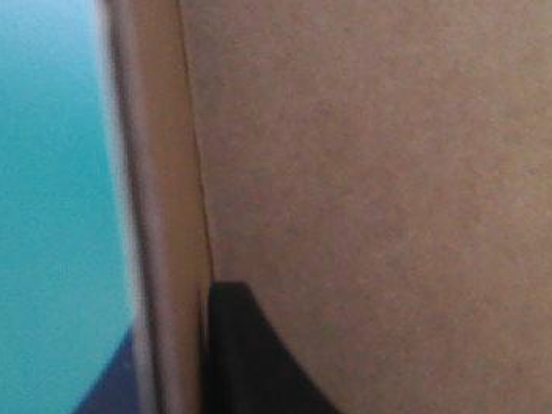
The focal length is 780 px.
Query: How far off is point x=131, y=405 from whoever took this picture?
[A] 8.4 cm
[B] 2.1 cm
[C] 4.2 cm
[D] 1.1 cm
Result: [A]
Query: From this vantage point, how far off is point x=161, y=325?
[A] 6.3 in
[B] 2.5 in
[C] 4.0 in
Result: [C]
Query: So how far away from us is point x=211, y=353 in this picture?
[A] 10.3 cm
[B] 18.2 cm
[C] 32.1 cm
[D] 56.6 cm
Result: [A]
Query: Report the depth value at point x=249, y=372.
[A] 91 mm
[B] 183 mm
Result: [A]
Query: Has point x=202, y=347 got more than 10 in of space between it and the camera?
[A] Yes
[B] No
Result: [B]
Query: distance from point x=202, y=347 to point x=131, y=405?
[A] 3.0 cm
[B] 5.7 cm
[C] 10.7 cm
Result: [A]
